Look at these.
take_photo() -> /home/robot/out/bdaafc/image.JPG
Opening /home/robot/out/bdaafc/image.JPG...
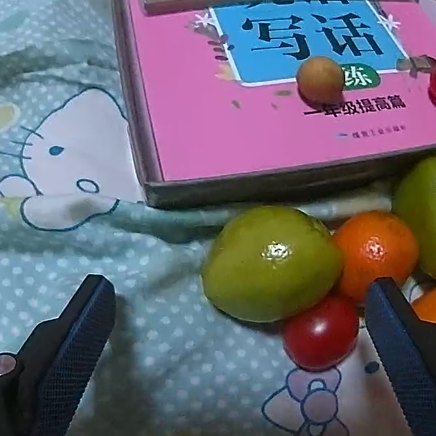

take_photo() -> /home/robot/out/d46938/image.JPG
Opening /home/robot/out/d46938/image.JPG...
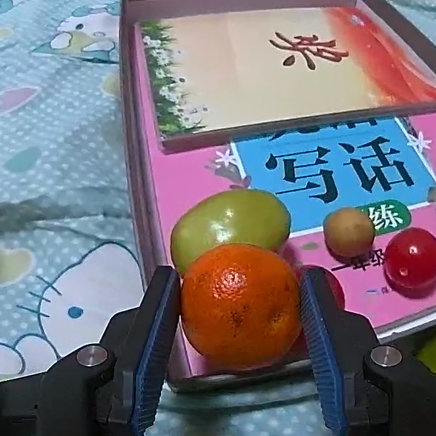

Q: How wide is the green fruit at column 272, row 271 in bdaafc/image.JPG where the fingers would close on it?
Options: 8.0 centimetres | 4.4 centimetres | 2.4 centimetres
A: 4.4 centimetres
